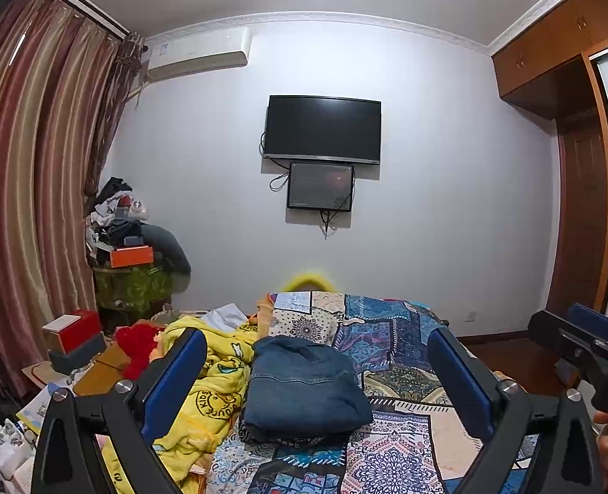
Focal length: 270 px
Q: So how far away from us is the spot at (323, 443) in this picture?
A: Close to 0.398 metres.
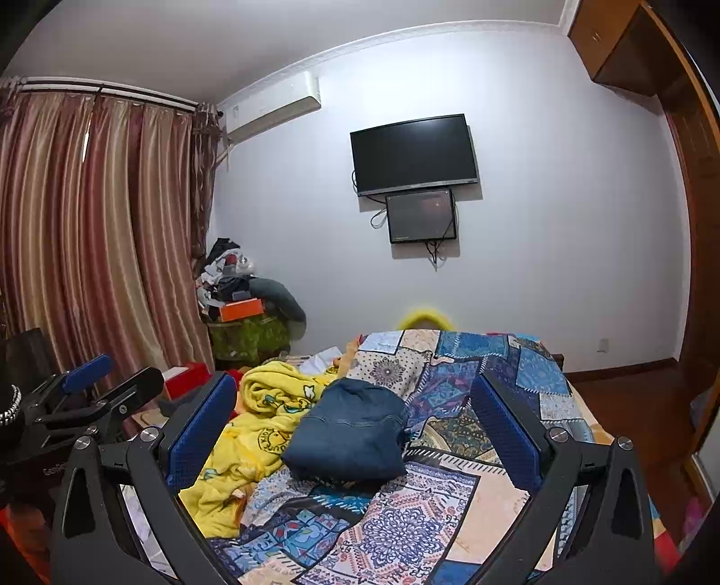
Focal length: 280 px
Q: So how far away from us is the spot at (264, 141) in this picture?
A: Close to 1.828 metres.
